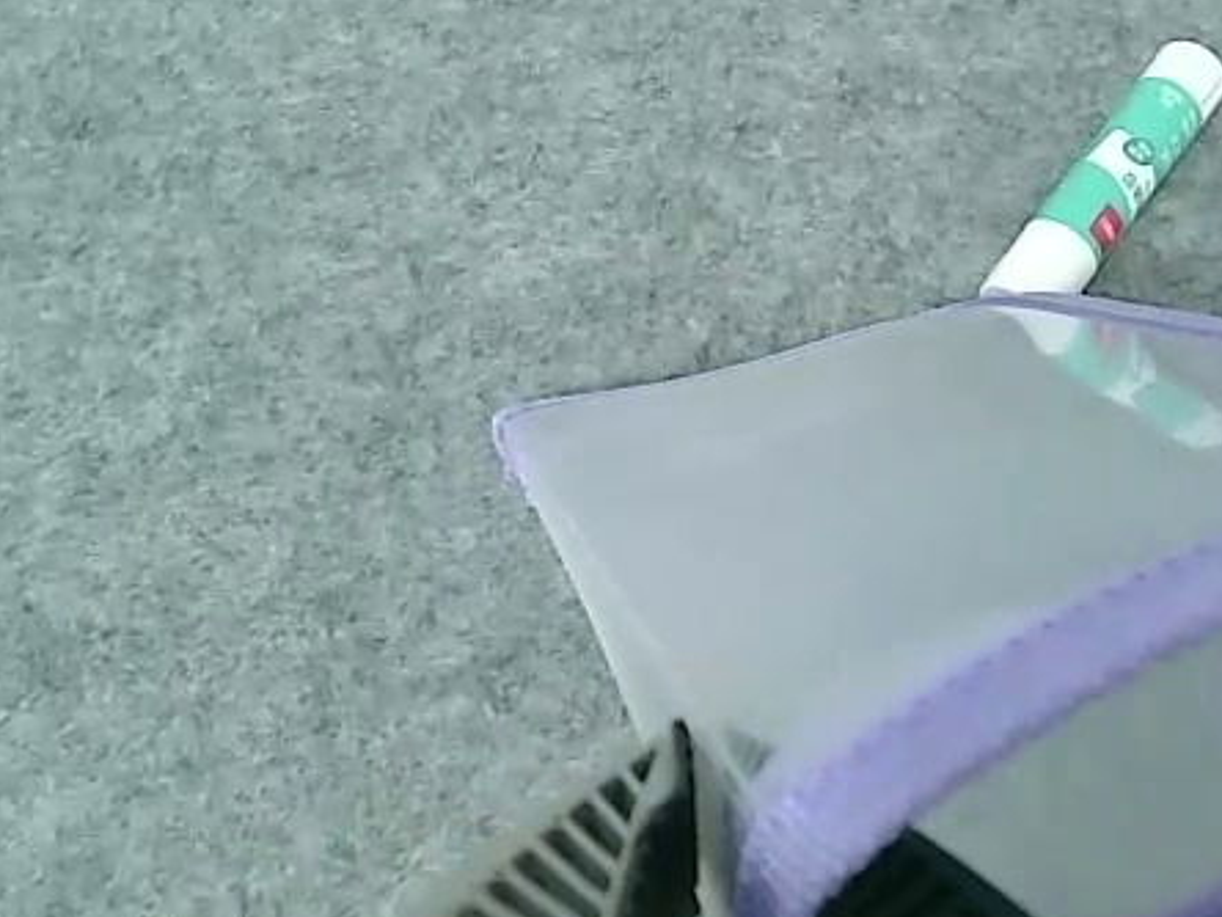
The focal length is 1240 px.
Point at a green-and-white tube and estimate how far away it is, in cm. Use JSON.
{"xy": [1113, 169], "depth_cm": 29.5}
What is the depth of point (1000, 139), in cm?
31.7
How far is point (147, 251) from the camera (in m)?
0.318
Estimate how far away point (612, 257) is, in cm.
31.2
